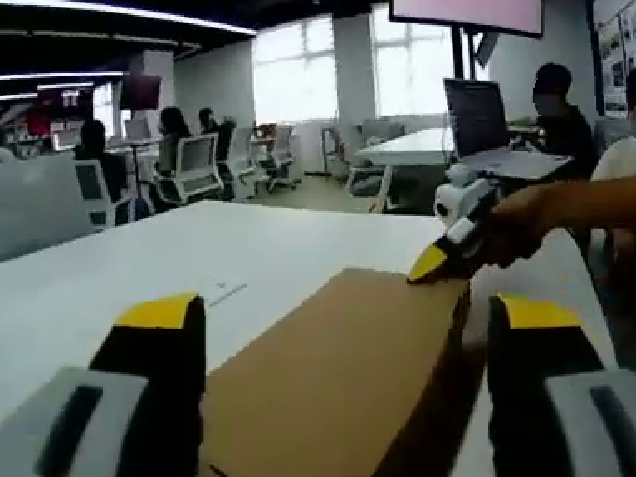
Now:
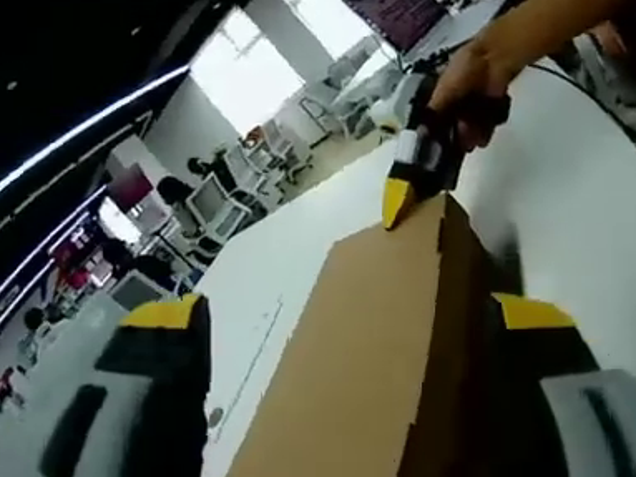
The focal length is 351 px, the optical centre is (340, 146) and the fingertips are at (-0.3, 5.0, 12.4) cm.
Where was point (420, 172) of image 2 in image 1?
[458, 255]
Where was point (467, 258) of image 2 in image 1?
[455, 340]
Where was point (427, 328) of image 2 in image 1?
[424, 374]
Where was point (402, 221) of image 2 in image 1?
[425, 282]
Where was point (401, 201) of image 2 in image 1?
[433, 267]
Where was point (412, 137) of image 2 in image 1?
[469, 226]
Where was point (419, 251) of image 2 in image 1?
[433, 312]
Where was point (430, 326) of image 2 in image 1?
[428, 375]
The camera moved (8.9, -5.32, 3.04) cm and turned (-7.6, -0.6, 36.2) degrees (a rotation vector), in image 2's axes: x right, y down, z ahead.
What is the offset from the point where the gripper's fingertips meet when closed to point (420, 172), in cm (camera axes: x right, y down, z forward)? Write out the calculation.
In image 1: (458, 255)
Lens distortion: too large to triangulate
Depth by eye ≈ 34.4 cm
Right of the camera ≈ 8.0 cm
Down from the camera ≈ 2.6 cm
From the fingertips = (right, down, depth) - fingertips = (8.0, 2.6, 34.4) - (-0.3, 5.0, 12.4) = (8.3, -2.4, 22.0) cm
Would closing now pinch that exact spot? no
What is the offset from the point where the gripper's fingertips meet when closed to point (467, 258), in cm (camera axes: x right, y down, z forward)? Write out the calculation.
In image 1: (455, 340)
Lens distortion: large, but it has little effect on this depth
With the camera's turn undone = (455, 340) rotated by (7.6, 0.6, -36.2) degrees = (529, 187)
Shift in y = 187 - 258 = -71 px
Pixels from centre = 187 - 146 = 41 px
Depth = (focal length * move down - pixels from centre * move ahead) / shift = (351 * (-5.32) - 41 * 3.04) / (-71) = (-1867.32 - 124.64) / (-71) = -1991.96 / (-71) = 28.1 cm
Right of the camera ≈ 11.1 cm
Down from the camera ≈ 9.8 cm
From the fingertips = (right, down, depth) - fingertips = (11.1, 9.8, 28.1) - (-0.3, 5.0, 12.4) = (11.4, 4.8, 15.7) cm
Would closing now pinch that exact spot? no
